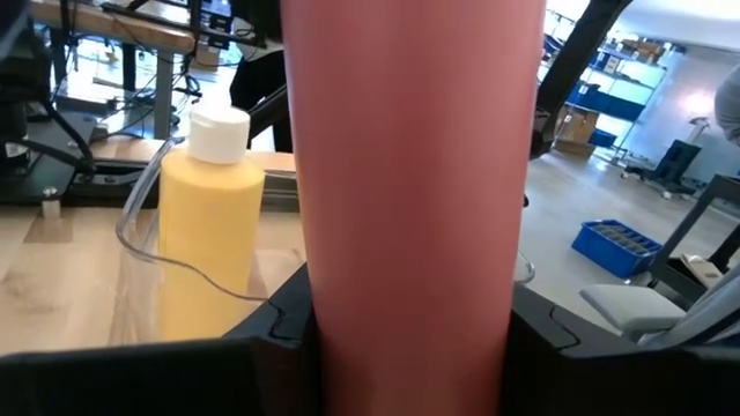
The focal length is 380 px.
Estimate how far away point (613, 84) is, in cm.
498.3
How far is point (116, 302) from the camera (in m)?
0.27
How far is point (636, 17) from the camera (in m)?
4.75
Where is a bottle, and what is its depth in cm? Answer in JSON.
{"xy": [412, 198], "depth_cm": 5.6}
